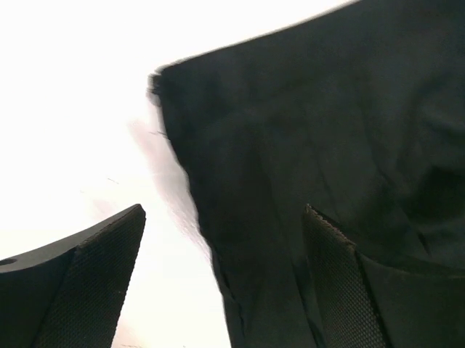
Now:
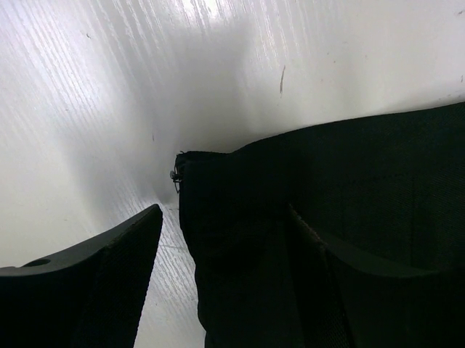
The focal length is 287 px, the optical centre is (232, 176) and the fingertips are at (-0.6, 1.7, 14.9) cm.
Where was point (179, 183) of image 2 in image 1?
[159, 95]
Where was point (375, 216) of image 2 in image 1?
[331, 110]
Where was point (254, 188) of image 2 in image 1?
[223, 97]
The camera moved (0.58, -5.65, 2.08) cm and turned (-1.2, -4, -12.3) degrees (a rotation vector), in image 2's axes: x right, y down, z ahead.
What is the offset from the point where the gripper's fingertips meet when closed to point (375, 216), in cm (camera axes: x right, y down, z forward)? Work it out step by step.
In image 1: (331, 110)
Lens distortion: small
With the camera's turn undone = (331, 110) rotated by (1.2, 4, 12.3) degrees = (367, 127)
Shift in y = 127 - 216 = -89 px
Pixels from centre = 127 - 176 = -49 px
Depth = (focal length * move down - pixels from centre * move ahead) / shift = (287 * (-5.65) - (-49) * 2.08) / (-89) = (-1621.55 - (-101.92)) / (-89) = -1519.63 / (-89) = 17.1 cm
Right of the camera = (x - centre x) * depth / focal length = (375 - 232) * 17.1 / 287 = 8.5 cm
Down from the camera = (y - centre y) * depth / focal length = (216 - 176) * 17.1 / 287 = 2.4 cm
Offset = (right, down, depth) - fingertips = (8.5, 2.4, 17.1) - (-0.6, 1.7, 14.9) = (9.1, 0.7, 2.2) cm
Between the fingers? no
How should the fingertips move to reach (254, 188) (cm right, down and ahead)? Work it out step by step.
In image 1: (223, 97)
Lens distortion: small
With the camera's turn undone = (223, 97) rotated by (1.2, 4, 12.3) degrees = (261, 92)
Shift in y = 92 - 188 = -96 px
Pixels from centre = 92 - 176 = -84 px
Depth = (focal length * move down - pixels from centre * move ahead) / shift = (287 * (-5.65) - (-84) * 2.08) / (-96) = (-1621.55 - (-174.72)) / (-96) = -1446.83 / (-96) = 15.1 cm
Right of the camera = (x - centre x) * depth / focal length = (254 - 232) * 15.1 / 287 = 1.2 cm
Down from the camera = (y - centre y) * depth / focal length = (188 - 176) * 15.1 / 287 = 0.6 cm
Offset = (right, down, depth) - fingertips = (1.2, 0.6, 15.1) - (-0.6, 1.7, 14.9) = (1.8, -1.1, 0.2) cm
Between the fingers? maybe
